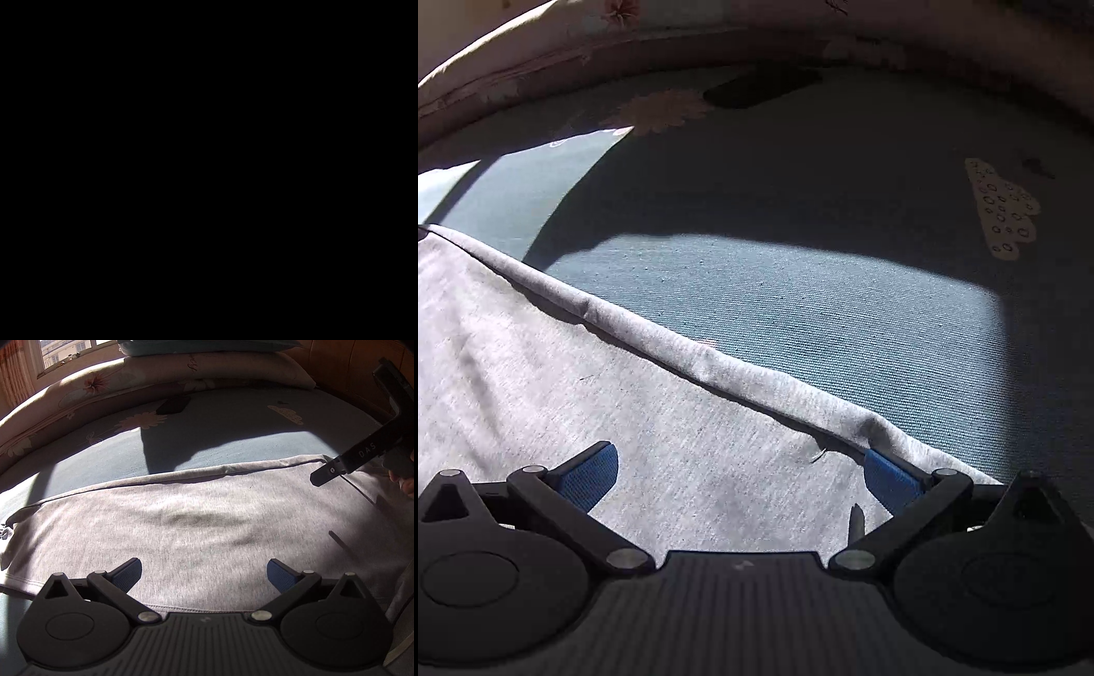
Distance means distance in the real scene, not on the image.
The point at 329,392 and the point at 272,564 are 100.4 centimetres apart.
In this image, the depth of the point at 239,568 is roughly 18.7 centimetres.
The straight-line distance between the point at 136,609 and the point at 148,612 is 0.5 centimetres.
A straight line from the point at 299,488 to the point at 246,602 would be 17.4 centimetres long.
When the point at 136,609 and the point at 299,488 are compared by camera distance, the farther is the point at 299,488.
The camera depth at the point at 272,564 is 13.3 centimetres.
